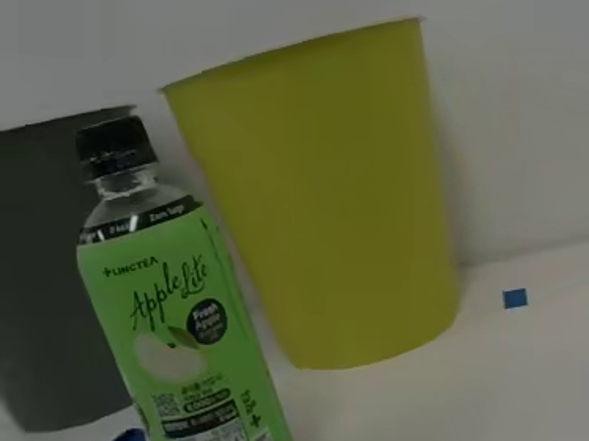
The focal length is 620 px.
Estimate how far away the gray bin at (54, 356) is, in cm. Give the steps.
Actual span ≈ 23.9 cm
Edge pixels: (65, 117), (65, 426)
Span in pixels = 426 - 117 = 309 px
Depth = focal length × actual span / span in pixels = 620 × 23.9 / 309 = 48.0 cm
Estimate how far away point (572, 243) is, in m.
0.598
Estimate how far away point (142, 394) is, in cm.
26.8
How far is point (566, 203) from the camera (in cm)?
58.6
